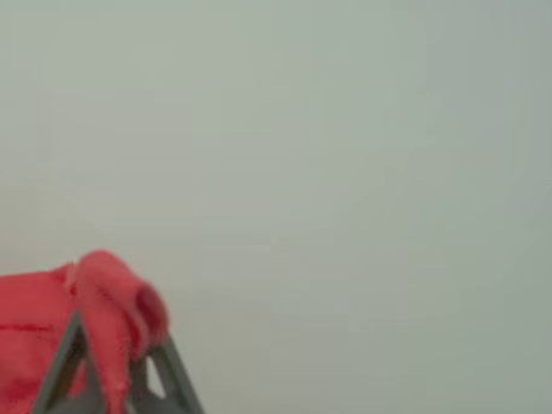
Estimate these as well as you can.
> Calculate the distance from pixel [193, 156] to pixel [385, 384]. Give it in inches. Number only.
6.2
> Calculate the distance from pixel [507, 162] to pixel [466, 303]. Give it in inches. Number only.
3.1
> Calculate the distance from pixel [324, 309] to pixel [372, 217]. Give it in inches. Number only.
3.8
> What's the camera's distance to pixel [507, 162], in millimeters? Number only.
359
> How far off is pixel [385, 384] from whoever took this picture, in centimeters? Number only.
27.4
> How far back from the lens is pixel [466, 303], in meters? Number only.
0.340
